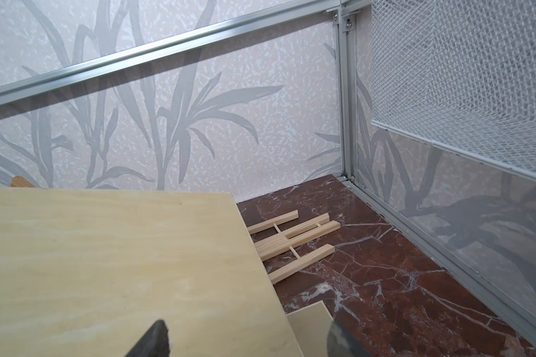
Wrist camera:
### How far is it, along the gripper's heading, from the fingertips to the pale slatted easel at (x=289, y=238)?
Roughly 0.342 meters.

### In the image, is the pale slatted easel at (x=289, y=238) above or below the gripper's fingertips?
Above.

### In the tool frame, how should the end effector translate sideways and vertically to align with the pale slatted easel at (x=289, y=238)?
Right 0.088 meters; down 0.207 meters.

